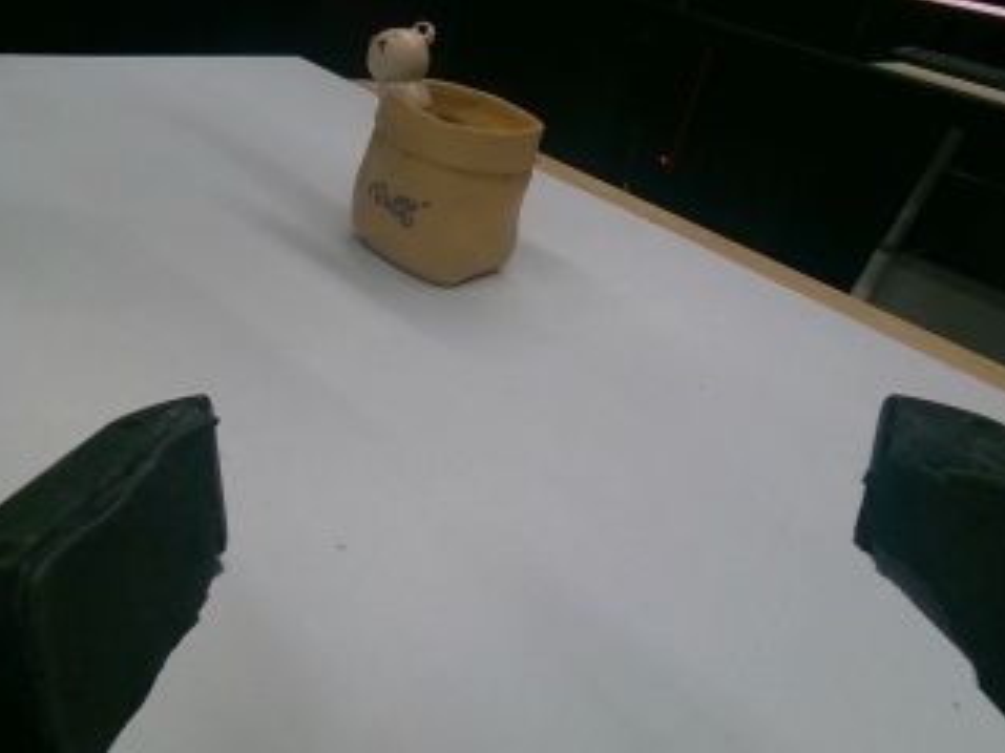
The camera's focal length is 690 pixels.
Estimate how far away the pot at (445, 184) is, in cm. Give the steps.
True size ≈ 8.0 cm
Edge pixels: (367, 148), (536, 163)
Size in pixels = √((536 − 367)² + (163 − 148)²) = 170 px
Depth = focal length × true size / size in pixels = 690 × 8.0 / 170 = 32.5 cm
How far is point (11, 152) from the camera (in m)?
0.355
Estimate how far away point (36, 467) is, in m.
0.192
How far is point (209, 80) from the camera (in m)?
0.532
